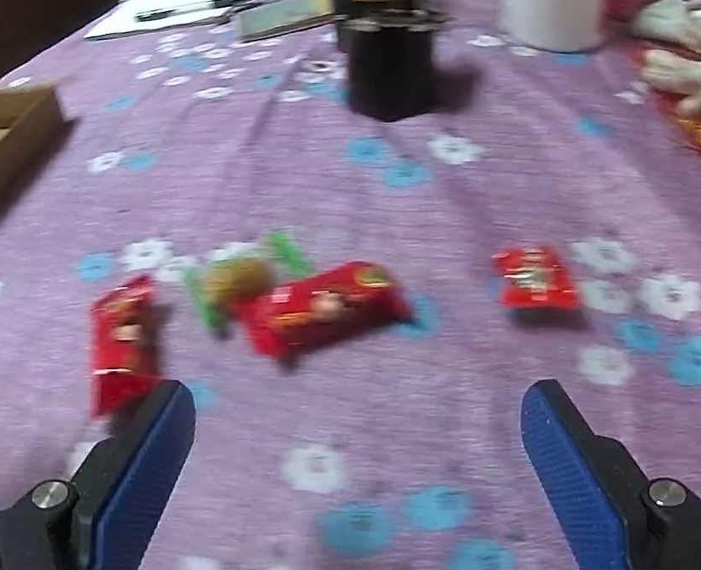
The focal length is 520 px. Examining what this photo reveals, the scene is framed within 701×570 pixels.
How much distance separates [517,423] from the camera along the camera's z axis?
0.559 feet

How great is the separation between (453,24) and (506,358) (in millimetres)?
333

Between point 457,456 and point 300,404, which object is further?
point 300,404

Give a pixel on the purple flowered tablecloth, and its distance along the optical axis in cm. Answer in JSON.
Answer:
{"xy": [363, 523], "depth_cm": 15.3}

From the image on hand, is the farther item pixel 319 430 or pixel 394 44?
pixel 394 44

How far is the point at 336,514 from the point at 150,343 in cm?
10.7

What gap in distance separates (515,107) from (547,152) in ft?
0.143

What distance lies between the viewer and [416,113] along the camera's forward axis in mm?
301

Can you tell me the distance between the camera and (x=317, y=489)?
164 mm

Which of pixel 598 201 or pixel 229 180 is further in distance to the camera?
pixel 229 180

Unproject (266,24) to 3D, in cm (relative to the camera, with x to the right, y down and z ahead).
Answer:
(-8.1, -24.5, 44.5)

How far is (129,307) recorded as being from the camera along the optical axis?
203mm

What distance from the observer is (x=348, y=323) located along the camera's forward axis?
0.680 ft

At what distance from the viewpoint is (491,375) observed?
7.27 inches

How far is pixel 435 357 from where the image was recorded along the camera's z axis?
193 mm

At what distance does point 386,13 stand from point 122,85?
256 mm

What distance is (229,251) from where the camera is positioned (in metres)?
0.246

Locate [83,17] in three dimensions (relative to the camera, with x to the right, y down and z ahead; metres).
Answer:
(-0.862, -0.834, 1.340)
